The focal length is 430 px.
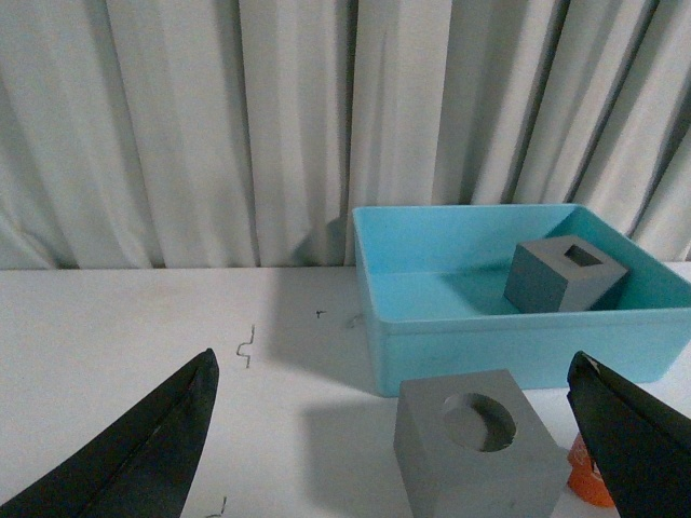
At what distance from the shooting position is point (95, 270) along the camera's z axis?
60.7 cm

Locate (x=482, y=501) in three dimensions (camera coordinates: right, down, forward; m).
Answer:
(0.085, 0.147, 0.265)

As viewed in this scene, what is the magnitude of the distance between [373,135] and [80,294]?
42.7 centimetres

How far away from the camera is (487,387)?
1.050 feet

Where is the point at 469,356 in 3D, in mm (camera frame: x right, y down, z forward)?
(113, 83, 392)

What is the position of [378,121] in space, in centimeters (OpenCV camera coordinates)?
(3.9, -16.7, 50.0)

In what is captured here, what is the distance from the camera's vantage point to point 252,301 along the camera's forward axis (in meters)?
0.554

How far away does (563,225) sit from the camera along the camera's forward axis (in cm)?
58.2

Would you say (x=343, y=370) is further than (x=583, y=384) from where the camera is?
Yes

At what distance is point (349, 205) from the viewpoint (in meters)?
0.563

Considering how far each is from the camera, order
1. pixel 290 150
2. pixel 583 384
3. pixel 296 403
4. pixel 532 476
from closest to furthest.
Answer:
pixel 583 384, pixel 532 476, pixel 296 403, pixel 290 150

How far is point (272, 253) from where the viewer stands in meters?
0.601

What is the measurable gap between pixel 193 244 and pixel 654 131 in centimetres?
61.6

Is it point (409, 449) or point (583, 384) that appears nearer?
point (583, 384)

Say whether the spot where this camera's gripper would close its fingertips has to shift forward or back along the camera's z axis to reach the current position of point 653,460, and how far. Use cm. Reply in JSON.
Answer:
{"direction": "back", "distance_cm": 2.6}

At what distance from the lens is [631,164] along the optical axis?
1.842 ft

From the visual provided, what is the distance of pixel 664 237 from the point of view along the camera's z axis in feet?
2.058

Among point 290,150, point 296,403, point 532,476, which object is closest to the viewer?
point 532,476

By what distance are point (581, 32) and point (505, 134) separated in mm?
129

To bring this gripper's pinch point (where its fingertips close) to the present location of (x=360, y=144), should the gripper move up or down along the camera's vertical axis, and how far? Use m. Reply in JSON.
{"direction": "up", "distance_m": 0.166}

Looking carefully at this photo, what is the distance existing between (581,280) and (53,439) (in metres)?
0.530

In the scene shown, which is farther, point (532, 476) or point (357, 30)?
point (357, 30)

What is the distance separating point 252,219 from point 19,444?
339 millimetres

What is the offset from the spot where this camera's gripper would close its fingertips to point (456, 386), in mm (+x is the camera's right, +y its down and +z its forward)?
(74, 69, 219)

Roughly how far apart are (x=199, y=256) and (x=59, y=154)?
0.202 meters

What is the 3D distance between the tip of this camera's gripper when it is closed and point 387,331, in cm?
26.9

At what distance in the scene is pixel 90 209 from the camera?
0.547 meters
